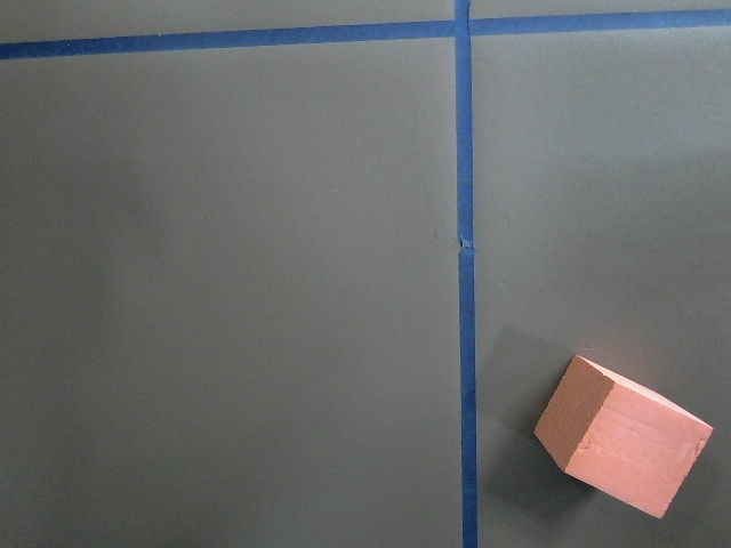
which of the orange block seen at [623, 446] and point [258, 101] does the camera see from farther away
Point [258, 101]
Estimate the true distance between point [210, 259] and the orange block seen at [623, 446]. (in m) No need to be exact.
About 0.27 m
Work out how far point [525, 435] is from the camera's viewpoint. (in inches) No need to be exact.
About 14 in
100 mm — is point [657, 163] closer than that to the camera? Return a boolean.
False
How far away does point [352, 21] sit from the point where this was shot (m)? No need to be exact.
About 0.33 m
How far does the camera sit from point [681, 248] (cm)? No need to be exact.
About 34 cm
